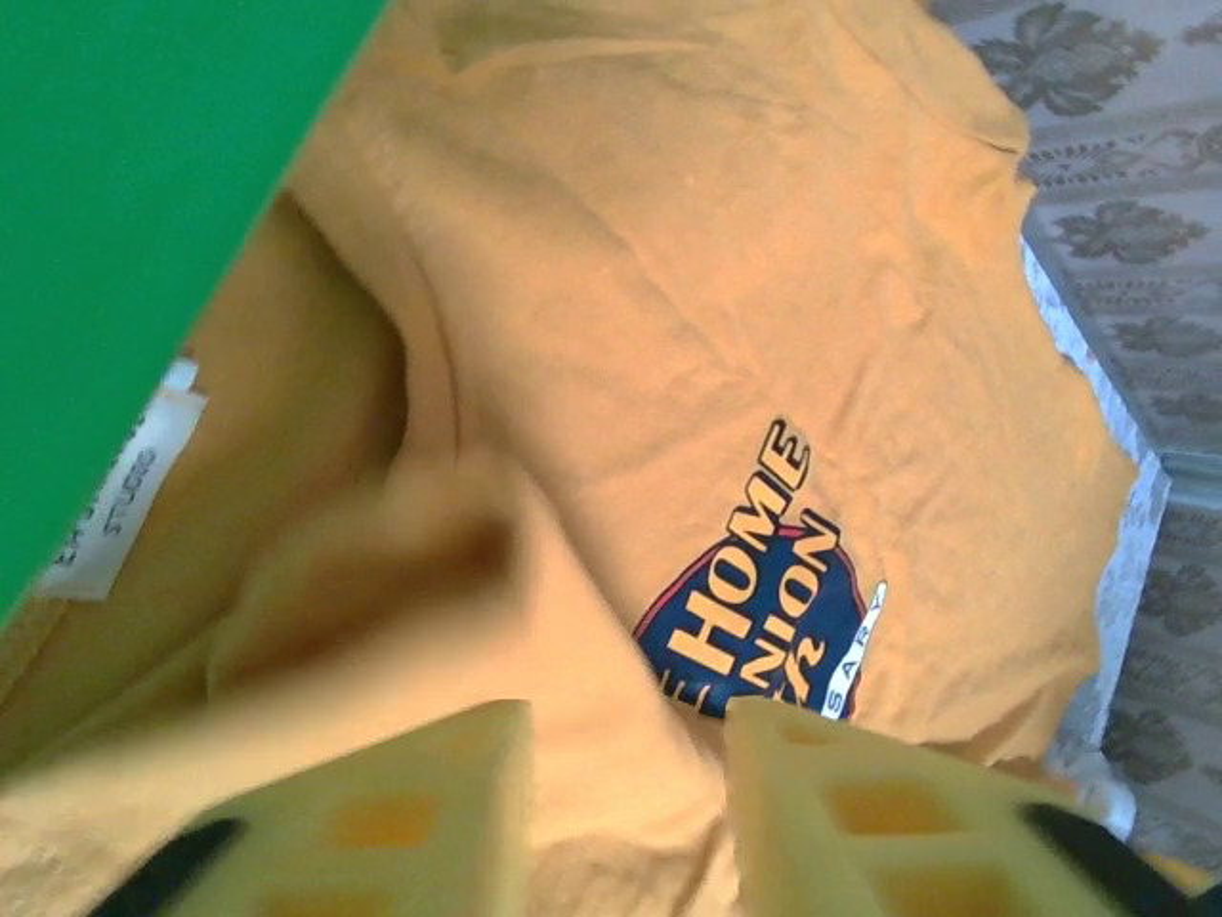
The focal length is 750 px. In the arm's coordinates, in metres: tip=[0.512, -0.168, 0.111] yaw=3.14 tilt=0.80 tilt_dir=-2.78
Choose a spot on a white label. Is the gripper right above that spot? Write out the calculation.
White label: pixel (83, 574)
Spot straight below the gripper: (337, 566)
Offset right in the picture ~ -0.044 m
Offset up in the picture ~ 0.009 m
Picture right, in the arm's axes = (cos(yaw), sin(yaw)) = (cos(3.14), sin(3.14)) = (-1.000, 0.002)
Picture up, in the arm's axes = (-sin(yaw), cos(yaw)) = (-0.002, -1.000)
Move = offset right * picture right + offset up * picture up = -0.044 * (-1.000, 0.002) + 0.009 * (-0.002, -1.000) = (0.044, -0.009) m
Target = tip + move = (0.512, -0.168) + (0.044, -0.009) = (0.556, -0.177) m
Distance to move = sqrt(0.044**2 + (-0.009)**2) = 0.045 m
Lined up (within 0.02 m)? 0.045 >= 0.02, so no
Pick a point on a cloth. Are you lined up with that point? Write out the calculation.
Cloth: pixel (676, 256)
Spot straight below the gripper: (337, 566)
Offset right in the picture ~ 0.103 m
Offset up in the picture ~ 0.066 m
Picture right, in the arm's axes = (cos(yaw), sin(yaw)) = (cos(3.14), sin(3.14)) = (-1.000, 0.002)
Picture up, in the arm's axes = (-sin(yaw), cos(yaw)) = (-0.002, -1.000)
Move = offset right * picture right + offset up * picture up = 0.103 * (-1.000, 0.002) + 0.066 * (-0.002, -1.000) = (-0.103, -0.066) m
Target = tip + move = (0.512, -0.168) + (-0.103, -0.066) = (0.409, -0.234) m
Distance to move = sqrt((-0.103)**2 + (-0.066)**2) = 0.122 m
Lined up (within 0.02 m)? 0.122 >= 0.02, so no
